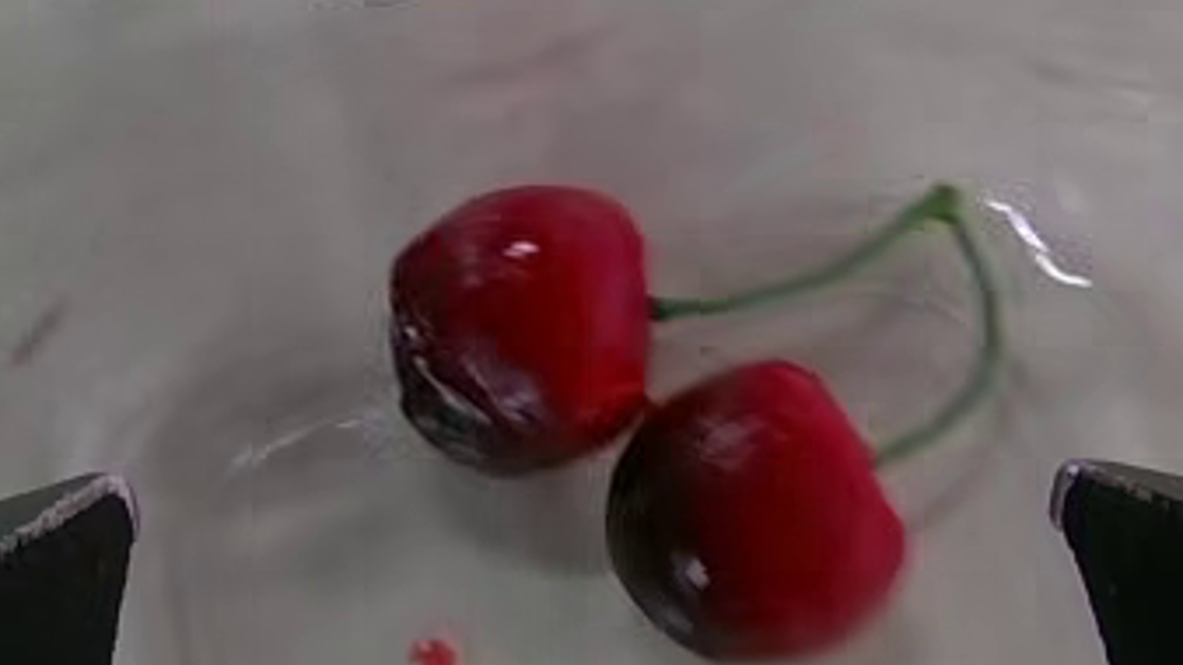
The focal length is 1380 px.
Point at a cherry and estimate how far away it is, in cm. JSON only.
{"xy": [519, 299], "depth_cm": 14.4}
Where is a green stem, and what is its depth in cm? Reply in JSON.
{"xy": [939, 208], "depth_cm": 16.4}
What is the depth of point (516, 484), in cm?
16.0
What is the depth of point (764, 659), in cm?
14.3
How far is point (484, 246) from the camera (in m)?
0.15
